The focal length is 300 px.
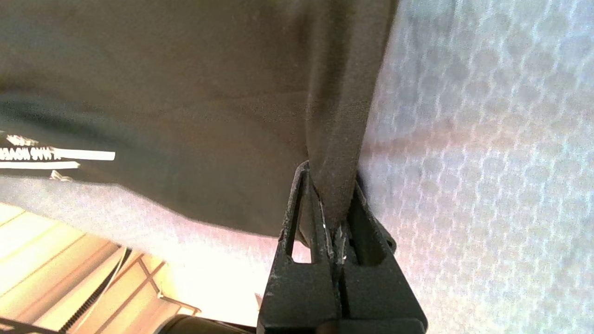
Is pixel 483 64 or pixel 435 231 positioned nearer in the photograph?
pixel 483 64

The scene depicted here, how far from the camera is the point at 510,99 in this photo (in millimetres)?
90

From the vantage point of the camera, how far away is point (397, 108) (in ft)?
0.345

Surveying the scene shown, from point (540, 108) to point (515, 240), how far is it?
5.1 cm

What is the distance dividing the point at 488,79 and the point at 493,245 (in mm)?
65

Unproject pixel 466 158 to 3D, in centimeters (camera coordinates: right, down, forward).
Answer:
(5.9, -0.3, 10.4)

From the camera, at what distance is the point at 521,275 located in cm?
11.6

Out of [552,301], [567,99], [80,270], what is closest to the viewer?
[567,99]

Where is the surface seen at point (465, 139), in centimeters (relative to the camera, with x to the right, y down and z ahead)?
(5.7, -0.9, 10.0)

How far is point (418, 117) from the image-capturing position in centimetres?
10.3

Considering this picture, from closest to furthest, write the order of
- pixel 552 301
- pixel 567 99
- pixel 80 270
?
pixel 567 99, pixel 552 301, pixel 80 270

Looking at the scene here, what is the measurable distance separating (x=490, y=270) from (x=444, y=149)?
5.8 cm

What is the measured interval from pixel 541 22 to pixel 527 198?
0.056 m

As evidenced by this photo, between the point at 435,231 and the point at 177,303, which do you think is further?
the point at 177,303

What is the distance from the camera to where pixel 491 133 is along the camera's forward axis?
9.6 centimetres

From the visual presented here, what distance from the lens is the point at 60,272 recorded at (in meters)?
1.348

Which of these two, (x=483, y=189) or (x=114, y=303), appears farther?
(x=114, y=303)

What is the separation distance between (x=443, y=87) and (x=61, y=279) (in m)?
1.776

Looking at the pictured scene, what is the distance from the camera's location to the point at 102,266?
153.9cm

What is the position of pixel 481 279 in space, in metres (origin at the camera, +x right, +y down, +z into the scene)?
(0.077, 0.047, 0.124)

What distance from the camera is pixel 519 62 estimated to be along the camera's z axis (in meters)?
0.084

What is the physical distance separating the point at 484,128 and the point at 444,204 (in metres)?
0.033

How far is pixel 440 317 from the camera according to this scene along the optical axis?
146 millimetres
